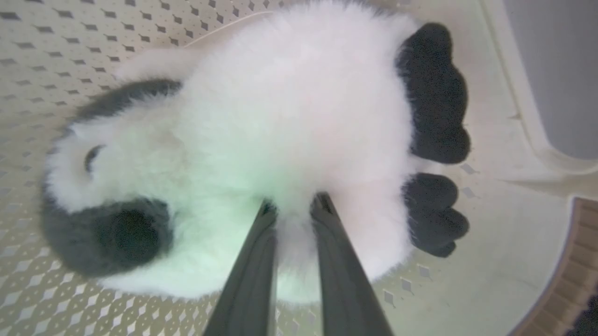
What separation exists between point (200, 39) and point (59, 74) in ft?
0.303

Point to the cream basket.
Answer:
(514, 233)

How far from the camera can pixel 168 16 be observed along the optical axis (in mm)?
142

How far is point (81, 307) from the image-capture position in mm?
143

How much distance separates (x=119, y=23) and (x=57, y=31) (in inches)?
1.18

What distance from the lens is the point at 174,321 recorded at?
17.1cm

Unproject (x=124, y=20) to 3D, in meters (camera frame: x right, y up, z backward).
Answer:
(-0.099, 0.082, -0.127)

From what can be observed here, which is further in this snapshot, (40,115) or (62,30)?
(40,115)

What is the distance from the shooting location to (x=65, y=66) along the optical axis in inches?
5.07

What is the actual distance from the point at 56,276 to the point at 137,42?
0.162 m

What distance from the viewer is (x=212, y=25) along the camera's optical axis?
0.169m

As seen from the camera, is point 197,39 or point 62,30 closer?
point 62,30

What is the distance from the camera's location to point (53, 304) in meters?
0.131

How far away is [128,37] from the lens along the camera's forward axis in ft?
0.453

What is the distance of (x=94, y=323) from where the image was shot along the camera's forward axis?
0.143m

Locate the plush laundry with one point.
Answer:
(289,102)

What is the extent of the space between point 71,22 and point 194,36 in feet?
0.244

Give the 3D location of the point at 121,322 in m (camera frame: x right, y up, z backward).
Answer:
(-0.123, -0.114, -0.155)
